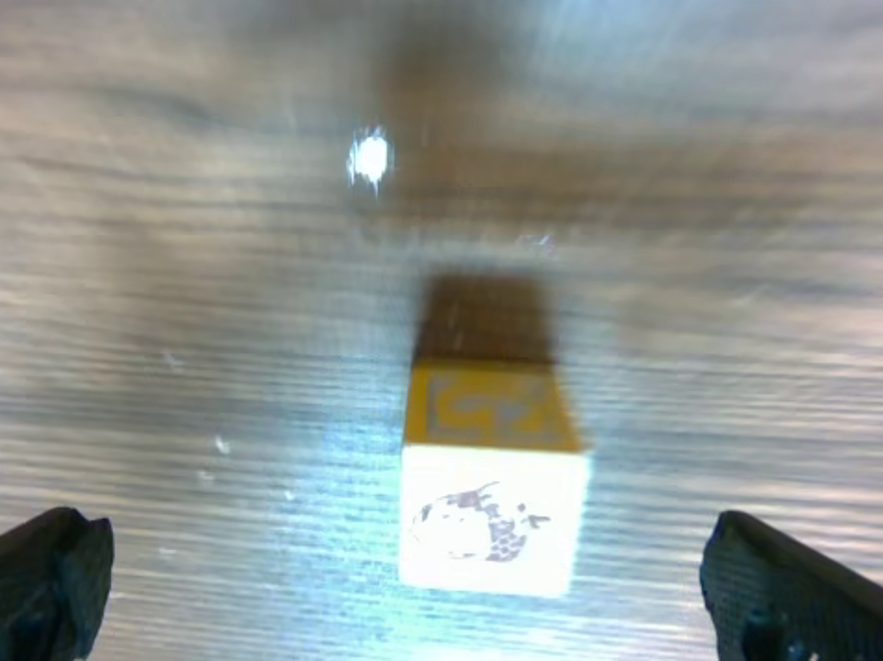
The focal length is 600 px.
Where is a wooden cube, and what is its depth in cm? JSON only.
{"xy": [495, 450], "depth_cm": 10.0}
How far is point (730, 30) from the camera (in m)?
0.098
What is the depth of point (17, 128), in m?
0.115
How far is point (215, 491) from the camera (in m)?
0.146
